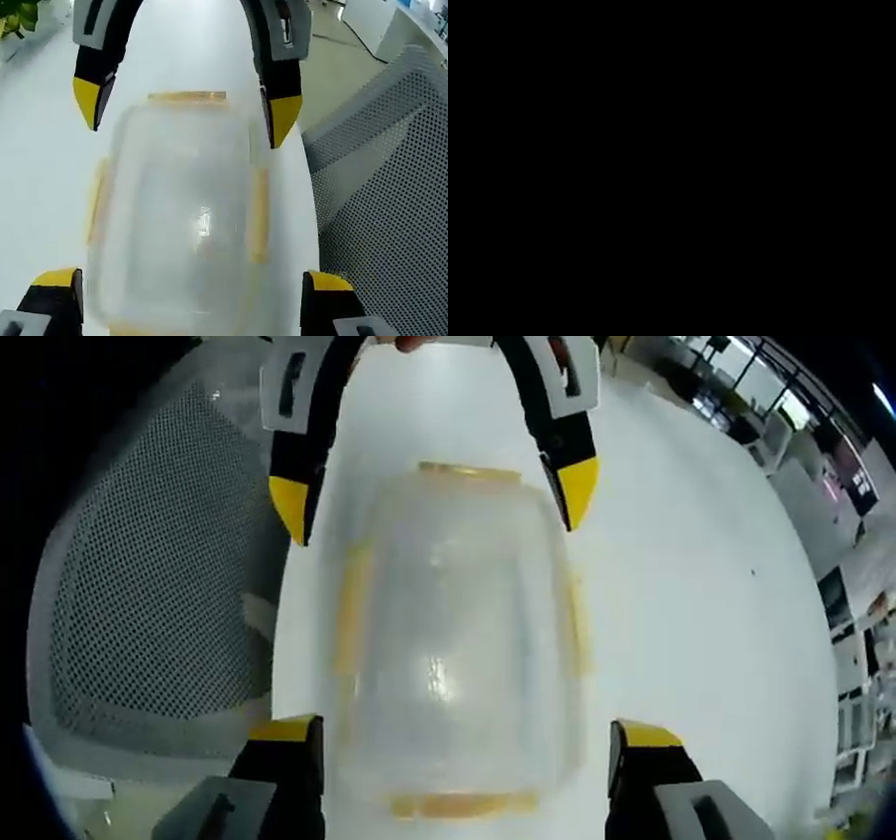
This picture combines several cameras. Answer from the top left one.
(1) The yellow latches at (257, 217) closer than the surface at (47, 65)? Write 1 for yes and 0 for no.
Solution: 1
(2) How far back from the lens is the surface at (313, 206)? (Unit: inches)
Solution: ~7.9 inches.
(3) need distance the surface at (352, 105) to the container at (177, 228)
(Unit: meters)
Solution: ~0.204 meters.
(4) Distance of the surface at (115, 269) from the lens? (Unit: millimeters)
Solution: ~165 millimeters.
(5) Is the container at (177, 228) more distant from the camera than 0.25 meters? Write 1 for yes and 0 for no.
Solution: 0
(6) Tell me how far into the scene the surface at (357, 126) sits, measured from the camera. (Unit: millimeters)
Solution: ~170 millimeters.
